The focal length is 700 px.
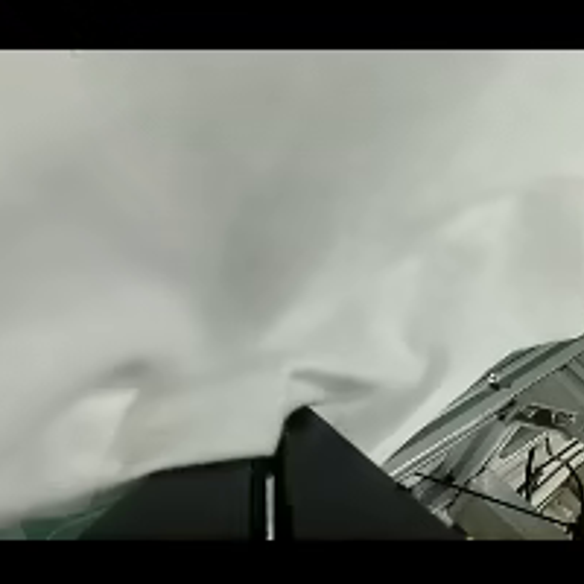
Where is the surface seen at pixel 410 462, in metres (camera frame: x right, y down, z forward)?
(0.052, 0.075, 0.308)

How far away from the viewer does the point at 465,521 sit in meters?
0.45

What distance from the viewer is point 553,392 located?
340mm

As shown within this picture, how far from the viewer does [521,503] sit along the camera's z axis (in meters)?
0.43

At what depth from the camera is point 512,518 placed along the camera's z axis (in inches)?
16.61

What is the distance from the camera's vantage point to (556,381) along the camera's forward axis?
1.130 ft

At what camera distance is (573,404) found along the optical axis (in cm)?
33.7

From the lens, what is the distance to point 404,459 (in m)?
0.30

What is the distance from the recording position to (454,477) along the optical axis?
432 millimetres

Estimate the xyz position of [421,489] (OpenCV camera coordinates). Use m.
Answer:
(0.080, 0.122, 0.433)

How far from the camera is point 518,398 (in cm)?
33.8
